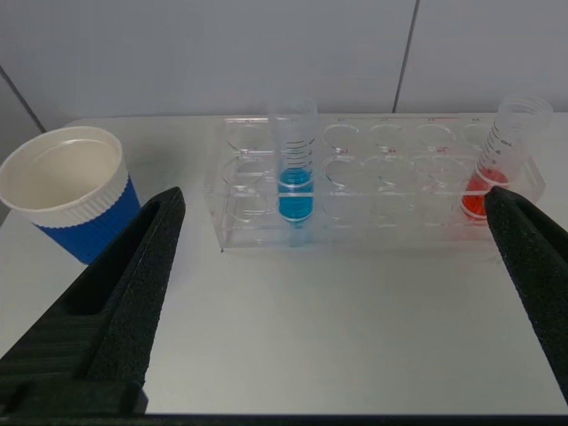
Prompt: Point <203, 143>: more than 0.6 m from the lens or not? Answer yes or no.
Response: no

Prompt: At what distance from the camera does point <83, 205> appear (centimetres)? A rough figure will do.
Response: 26 cm

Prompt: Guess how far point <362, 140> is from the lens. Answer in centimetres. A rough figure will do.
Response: 39 cm

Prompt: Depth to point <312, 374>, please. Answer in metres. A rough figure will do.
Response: 0.27 m

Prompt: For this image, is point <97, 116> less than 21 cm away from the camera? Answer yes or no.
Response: no

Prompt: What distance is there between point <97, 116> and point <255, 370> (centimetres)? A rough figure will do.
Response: 34 cm

